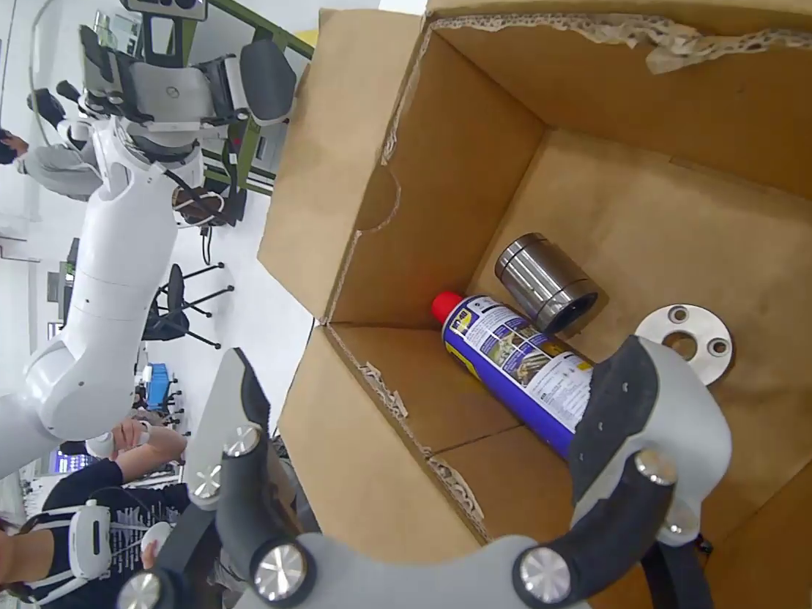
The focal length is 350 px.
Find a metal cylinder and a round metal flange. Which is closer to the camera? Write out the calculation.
Metal cylinder: pixel (544, 280), depth ≈ 26.1 cm
Round metal flange: pixel (690, 320), depth ≈ 21.5 cm
Depths: 21.5 < 26.1
Answer: round metal flange
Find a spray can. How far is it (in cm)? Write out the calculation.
Location: (531, 371)
Endpoints: (489, 390), (541, 333)
Span in pixels = √((541 − 489)² + (390 − 333)²) = 77 px
True span ≈ 6.0 cm
Depth = focal length × true span / span in pixels = 350 × 6.0 / 77 = 27.3 cm
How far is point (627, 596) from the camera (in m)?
0.17
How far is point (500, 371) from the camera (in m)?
0.27
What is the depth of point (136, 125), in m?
0.27
